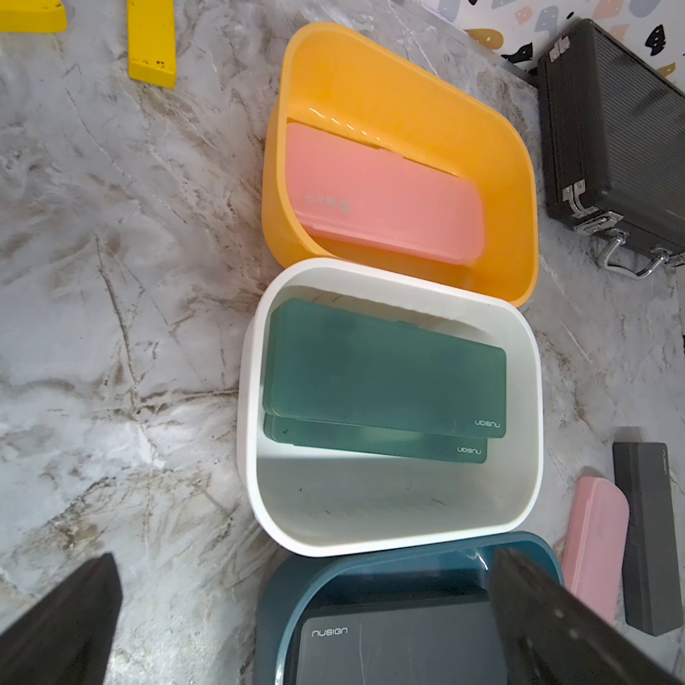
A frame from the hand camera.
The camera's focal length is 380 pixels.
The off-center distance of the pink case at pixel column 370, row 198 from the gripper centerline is 5.3 cm to the right.
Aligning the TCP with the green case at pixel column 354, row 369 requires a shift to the right.
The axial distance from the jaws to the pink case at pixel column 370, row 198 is 26.8 cm.
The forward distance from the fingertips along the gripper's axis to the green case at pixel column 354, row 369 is 15.5 cm.
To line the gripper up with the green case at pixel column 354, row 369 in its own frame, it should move 3.2 cm to the right and 3.1 cm down.
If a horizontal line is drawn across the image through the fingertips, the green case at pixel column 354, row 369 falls above it.
